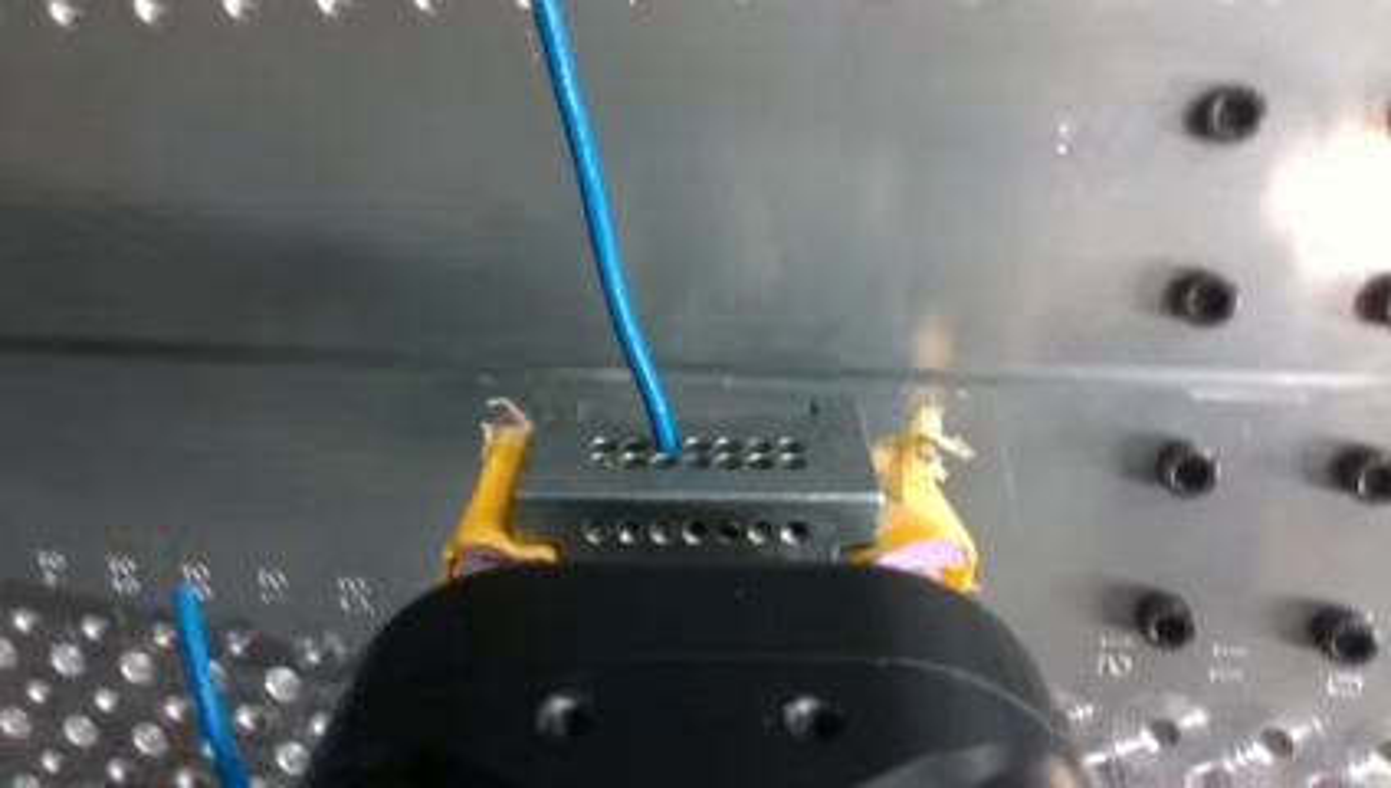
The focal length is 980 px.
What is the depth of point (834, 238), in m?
0.180
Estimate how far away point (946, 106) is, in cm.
17.0
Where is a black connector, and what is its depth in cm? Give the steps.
Location: (1185, 467)
Edge pixels: (1160, 456), (1216, 484)
Span in pixels = √((1216 − 1160)² + (484 − 456)²) = 63 px
Actual span ≈ 1.1 cm
Depth = focal length × actual span ÷ span in pixels = 980 × 1.1 ÷ 63 = 17.1 cm
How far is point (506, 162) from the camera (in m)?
0.189
